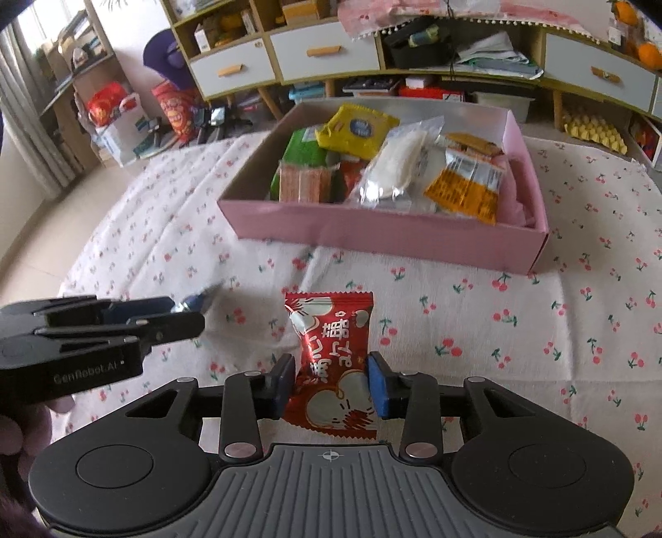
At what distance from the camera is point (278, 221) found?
235 mm

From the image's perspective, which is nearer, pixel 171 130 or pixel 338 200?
pixel 338 200

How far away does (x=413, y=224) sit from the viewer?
19.4 cm

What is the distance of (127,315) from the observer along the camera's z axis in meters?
0.18

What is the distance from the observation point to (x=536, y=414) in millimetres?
61

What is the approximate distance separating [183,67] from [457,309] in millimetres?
1442

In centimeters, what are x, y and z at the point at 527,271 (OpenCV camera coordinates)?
(14.2, -1.0, 19.2)

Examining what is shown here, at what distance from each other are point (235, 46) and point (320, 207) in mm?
1099

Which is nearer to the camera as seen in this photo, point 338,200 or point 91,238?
point 338,200

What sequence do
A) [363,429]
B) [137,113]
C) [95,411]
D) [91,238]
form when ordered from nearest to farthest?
[363,429] → [95,411] → [91,238] → [137,113]

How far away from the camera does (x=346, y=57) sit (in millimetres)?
822

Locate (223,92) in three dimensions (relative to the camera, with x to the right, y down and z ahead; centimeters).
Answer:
(-44.5, -79.0, 103.5)

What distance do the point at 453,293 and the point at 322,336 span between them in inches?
4.30

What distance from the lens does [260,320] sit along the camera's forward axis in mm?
216

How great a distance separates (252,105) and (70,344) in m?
1.29

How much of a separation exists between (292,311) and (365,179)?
11.6 centimetres

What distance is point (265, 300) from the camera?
0.23 meters

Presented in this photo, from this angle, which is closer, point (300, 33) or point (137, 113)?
point (300, 33)

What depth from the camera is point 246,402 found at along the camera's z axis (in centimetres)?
7.5

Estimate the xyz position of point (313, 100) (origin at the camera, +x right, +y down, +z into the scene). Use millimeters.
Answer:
(-22, -221, 323)

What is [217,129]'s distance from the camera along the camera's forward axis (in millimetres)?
1163

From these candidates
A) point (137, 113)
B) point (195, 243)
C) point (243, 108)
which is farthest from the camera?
point (137, 113)

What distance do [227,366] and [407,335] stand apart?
12.3 centimetres
